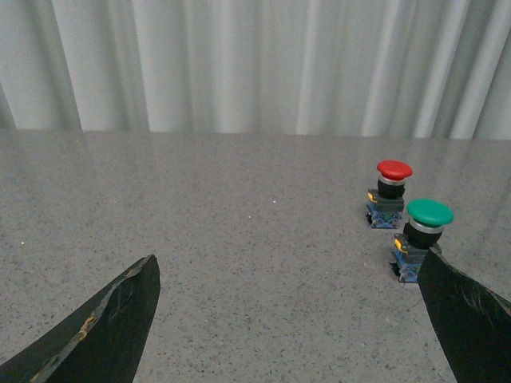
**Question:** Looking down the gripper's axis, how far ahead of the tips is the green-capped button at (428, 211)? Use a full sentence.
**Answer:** Measured along the approach axis, the fingertips are short of the green-capped button at (428, 211) by 5.9 in.

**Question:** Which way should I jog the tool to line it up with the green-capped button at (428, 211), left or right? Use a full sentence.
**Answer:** Relative to the end effector, the green-capped button at (428, 211) falls on the right.

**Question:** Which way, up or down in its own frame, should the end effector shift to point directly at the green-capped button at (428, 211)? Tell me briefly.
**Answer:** Shift down.

